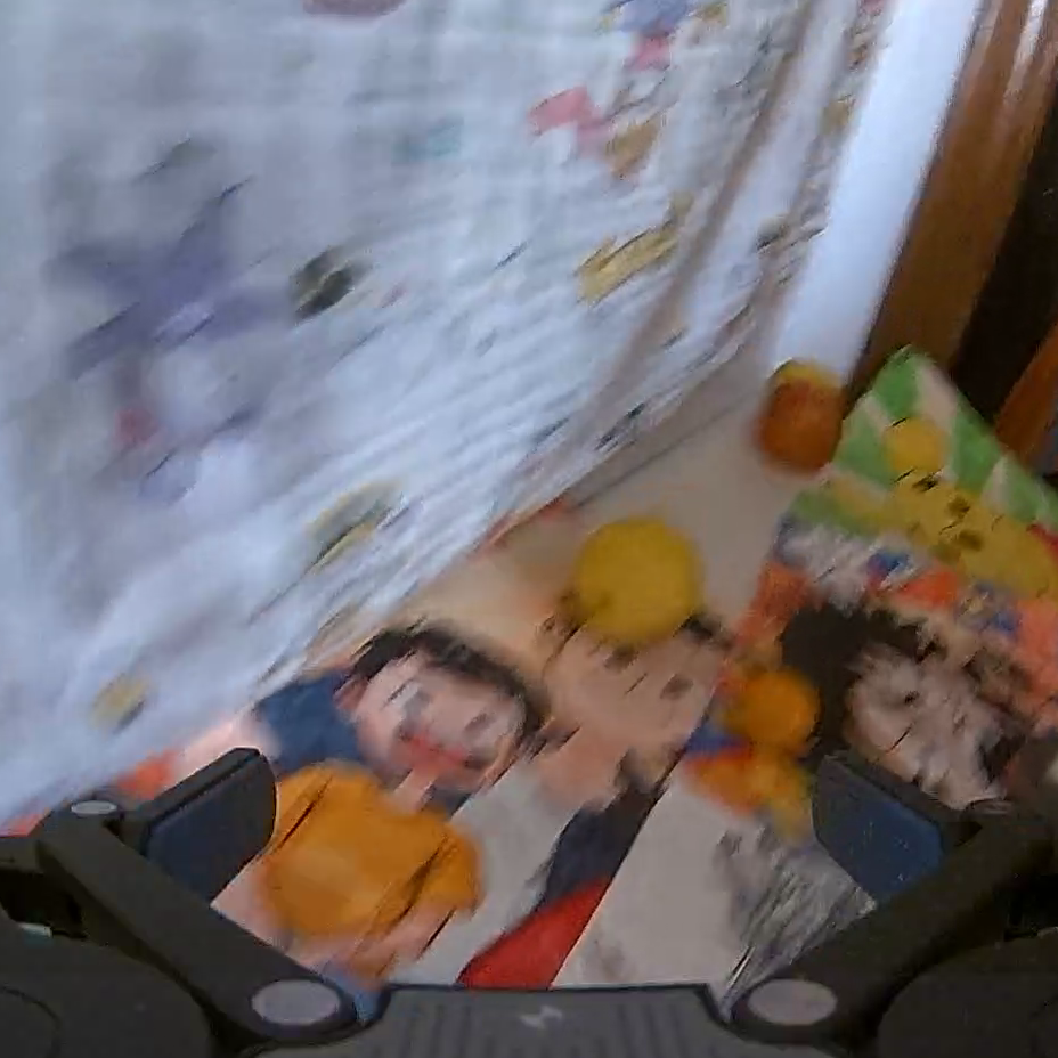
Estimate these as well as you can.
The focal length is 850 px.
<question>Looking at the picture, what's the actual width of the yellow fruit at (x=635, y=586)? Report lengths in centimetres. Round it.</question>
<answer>6</answer>
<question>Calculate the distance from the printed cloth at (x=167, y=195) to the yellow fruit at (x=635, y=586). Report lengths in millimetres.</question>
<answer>257</answer>
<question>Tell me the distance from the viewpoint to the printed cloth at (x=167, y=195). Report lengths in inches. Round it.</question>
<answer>5</answer>
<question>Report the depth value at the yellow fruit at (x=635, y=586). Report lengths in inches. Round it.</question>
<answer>14</answer>
